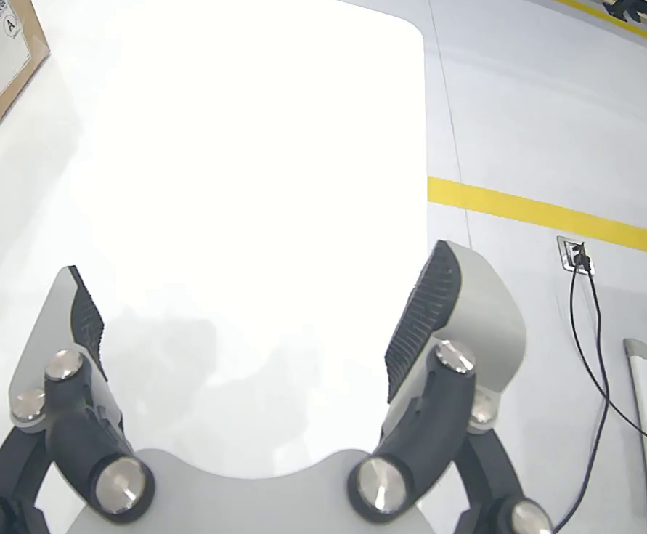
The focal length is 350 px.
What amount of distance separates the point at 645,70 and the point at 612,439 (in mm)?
2098

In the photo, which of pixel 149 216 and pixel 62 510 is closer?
pixel 62 510

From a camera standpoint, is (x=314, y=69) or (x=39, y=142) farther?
(x=314, y=69)

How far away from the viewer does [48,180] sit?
0.222 metres

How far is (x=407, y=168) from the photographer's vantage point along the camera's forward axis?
32.0 cm

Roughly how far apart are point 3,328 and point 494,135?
154.4cm

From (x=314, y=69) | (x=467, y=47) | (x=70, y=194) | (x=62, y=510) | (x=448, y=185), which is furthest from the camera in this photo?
(x=467, y=47)

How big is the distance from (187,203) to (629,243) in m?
1.641

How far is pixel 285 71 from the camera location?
12.56 inches

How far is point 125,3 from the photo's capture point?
295 millimetres

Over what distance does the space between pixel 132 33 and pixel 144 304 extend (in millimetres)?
264

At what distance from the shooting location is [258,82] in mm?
306

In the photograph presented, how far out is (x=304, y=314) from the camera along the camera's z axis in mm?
244

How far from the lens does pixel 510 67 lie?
5.214 ft

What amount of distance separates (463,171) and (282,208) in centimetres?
113.7

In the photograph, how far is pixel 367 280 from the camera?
26.8cm

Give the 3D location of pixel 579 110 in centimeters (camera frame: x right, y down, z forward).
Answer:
(115.0, -69.7, 160.6)

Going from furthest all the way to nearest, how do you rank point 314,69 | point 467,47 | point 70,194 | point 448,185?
point 467,47, point 448,185, point 314,69, point 70,194

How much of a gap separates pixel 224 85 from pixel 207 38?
65 millimetres

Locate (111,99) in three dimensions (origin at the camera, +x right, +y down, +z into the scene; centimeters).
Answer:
(-17.6, -13.8, 25.6)

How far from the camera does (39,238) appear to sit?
208 mm

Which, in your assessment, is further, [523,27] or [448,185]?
[523,27]

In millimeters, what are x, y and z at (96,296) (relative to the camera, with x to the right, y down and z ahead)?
(-143, 20, 209)
